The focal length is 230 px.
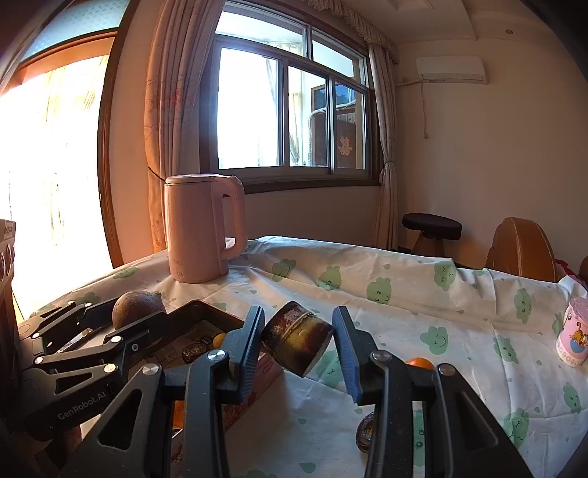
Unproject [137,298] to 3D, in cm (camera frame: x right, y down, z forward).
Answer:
(-11.5, 3.3, 13.2)

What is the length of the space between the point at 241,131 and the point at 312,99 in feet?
2.466

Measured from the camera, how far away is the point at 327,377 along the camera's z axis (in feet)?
0.723

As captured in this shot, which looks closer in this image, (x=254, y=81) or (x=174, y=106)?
(x=174, y=106)

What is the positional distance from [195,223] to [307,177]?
132.3 centimetres

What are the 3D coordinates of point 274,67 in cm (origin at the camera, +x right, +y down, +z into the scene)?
(-15.9, -132.9, 120.3)

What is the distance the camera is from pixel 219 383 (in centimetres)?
6.6

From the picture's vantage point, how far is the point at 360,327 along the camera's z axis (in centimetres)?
30.0

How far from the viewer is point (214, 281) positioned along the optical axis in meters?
0.441

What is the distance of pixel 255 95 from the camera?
3.949 ft

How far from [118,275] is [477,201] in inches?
103.15

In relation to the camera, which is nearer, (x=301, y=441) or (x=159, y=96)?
(x=301, y=441)

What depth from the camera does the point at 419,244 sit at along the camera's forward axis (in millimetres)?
1881

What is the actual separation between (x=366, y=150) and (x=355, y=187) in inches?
19.35

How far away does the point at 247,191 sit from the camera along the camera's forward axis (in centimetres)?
126.0

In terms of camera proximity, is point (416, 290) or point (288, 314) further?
point (416, 290)

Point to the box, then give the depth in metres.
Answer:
[205, 312], 0.293 metres

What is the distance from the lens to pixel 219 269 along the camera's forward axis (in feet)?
1.497
